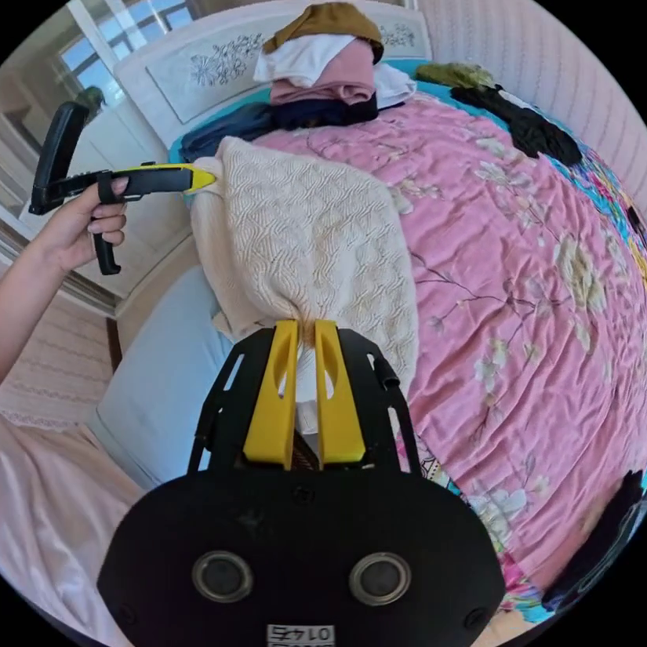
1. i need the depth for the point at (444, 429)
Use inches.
about 10.5 inches
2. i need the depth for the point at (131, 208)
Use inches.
about 34.2 inches
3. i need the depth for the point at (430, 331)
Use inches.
about 12.0 inches
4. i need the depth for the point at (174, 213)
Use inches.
about 44.5 inches
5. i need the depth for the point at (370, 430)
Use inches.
about 2.6 inches
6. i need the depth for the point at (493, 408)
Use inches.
about 10.0 inches
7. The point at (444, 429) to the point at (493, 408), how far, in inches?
about 3.2 inches
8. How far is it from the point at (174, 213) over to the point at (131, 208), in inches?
about 11.8 inches
